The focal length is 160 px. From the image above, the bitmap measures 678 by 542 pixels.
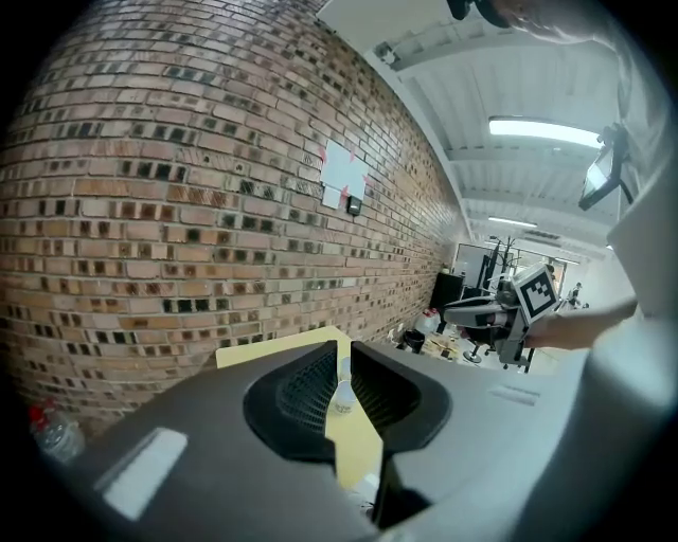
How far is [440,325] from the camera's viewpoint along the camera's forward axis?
2066 mm

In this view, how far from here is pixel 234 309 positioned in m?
0.534

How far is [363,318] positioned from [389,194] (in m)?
0.895

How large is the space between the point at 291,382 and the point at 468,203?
5004mm

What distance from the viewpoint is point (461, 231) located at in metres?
3.332

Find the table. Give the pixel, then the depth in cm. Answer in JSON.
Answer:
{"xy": [271, 347], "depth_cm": 61.0}

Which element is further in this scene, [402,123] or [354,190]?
[402,123]

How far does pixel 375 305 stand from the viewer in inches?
47.52

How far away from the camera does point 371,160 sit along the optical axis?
832 mm

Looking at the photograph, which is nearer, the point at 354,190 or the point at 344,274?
the point at 354,190

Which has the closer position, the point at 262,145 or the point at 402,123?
the point at 262,145

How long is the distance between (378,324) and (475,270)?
2.801 metres

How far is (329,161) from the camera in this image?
26.03 inches

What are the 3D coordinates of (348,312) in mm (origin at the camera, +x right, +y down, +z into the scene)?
(49, 301, 994)

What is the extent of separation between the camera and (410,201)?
48.73 inches

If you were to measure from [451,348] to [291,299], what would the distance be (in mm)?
1817

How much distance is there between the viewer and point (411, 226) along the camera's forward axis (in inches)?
52.49

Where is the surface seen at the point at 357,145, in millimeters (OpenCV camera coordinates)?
(92, -646, 740)
